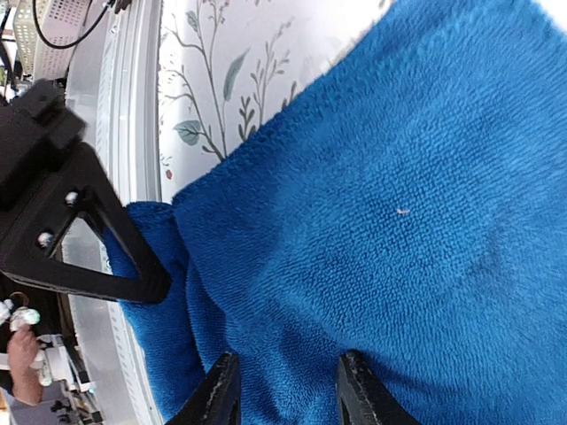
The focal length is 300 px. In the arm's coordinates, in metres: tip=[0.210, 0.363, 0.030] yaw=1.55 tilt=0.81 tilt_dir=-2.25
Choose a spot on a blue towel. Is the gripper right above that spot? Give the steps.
Blue towel: at (386, 223)
Going straight down, the gripper lands at: (297, 359)
Offset right in the picture ~ 0.030 m
Offset up in the picture ~ 0.048 m
Picture right, in the arm's axes = (cos(yaw), sin(yaw)) = (cos(1.55), sin(1.55)) = (0.021, 1.000)
Picture up, in the arm's axes = (-sin(yaw), cos(yaw)) = (-1.000, 0.021)
Move = offset right * picture right + offset up * picture up = 0.030 * (0.021, 1.000) + 0.048 * (-1.000, 0.021) = (-0.047, 0.031) m
Target = tip + move = (0.210, 0.363) + (-0.047, 0.031) = (0.163, 0.394) m
Length of the move = sqrt((-0.047)**2 + 0.031**2) = 0.056 m
Lined up (within 0.02 m)? 0.056 >= 0.02, so no
